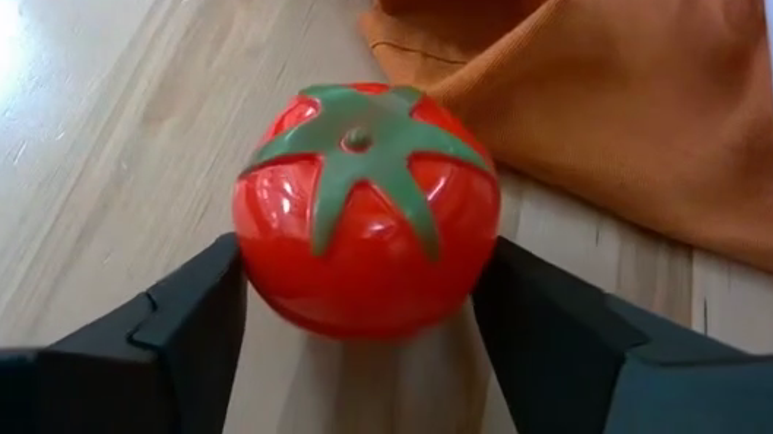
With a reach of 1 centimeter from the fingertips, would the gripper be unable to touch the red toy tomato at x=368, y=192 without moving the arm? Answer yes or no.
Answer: Yes
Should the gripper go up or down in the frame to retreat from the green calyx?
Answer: Down
